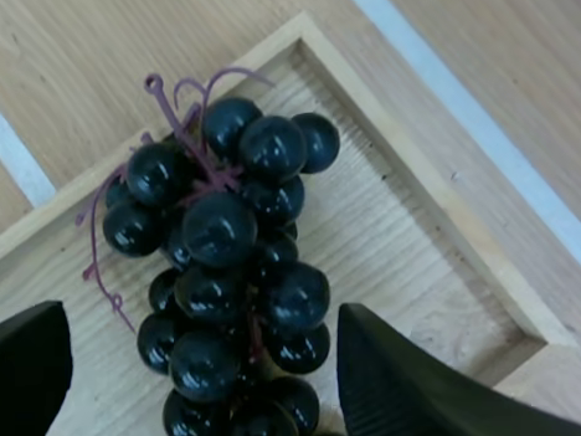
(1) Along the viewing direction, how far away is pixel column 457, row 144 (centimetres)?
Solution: around 20.6 cm
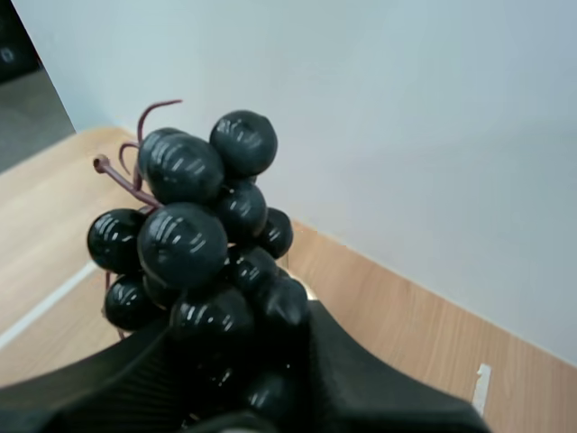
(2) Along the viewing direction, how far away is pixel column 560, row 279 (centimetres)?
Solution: around 34.1 cm
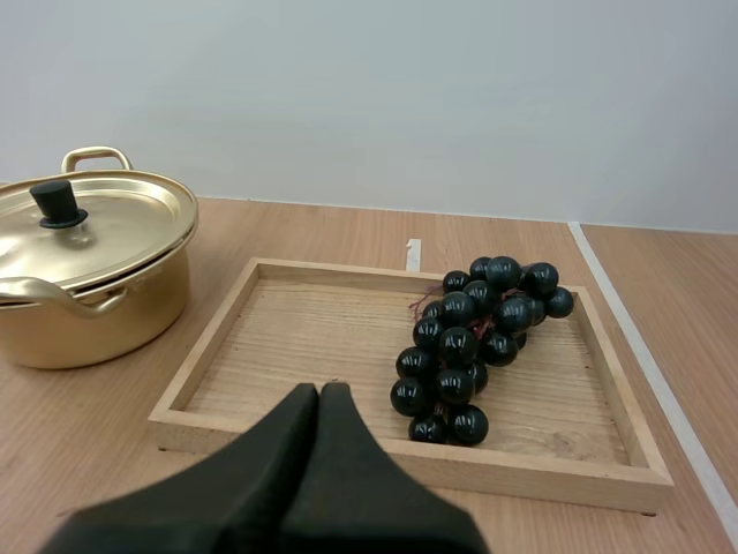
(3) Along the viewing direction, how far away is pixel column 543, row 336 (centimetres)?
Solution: around 31.3 cm
